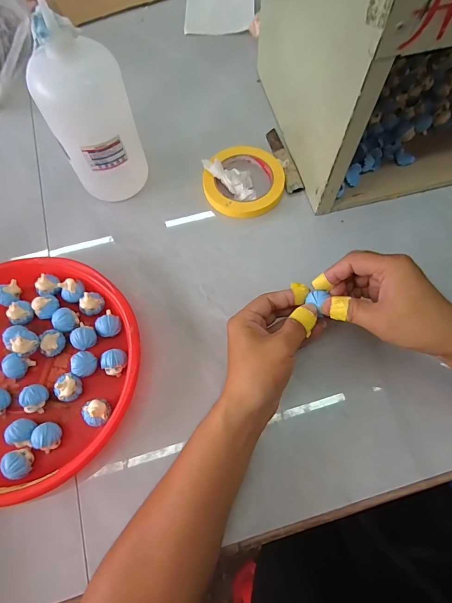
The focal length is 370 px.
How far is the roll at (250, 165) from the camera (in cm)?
50.1
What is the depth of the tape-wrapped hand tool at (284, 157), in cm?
52.2
